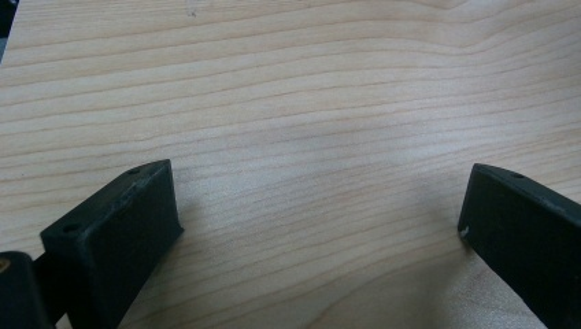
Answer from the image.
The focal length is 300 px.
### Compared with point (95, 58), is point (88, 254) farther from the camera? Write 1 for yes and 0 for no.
0

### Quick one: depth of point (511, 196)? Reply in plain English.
I'd say 6.9 cm.

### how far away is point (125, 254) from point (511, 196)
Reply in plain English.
It's about 8.9 cm.

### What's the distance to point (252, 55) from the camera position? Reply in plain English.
Point (252, 55) sits about 12.7 cm away.

